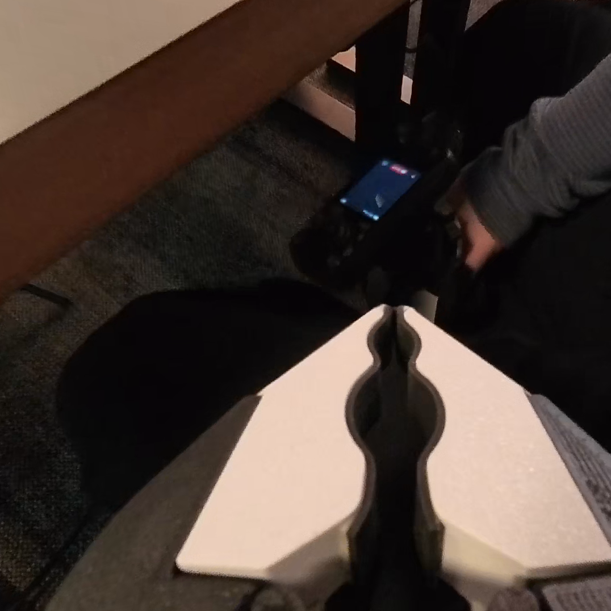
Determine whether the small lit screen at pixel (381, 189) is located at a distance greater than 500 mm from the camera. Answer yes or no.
no

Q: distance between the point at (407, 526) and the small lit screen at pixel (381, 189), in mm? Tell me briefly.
That's roughly 176 mm.

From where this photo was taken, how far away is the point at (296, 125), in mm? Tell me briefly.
Roughly 1129 mm.

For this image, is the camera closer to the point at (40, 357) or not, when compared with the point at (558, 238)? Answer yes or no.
no

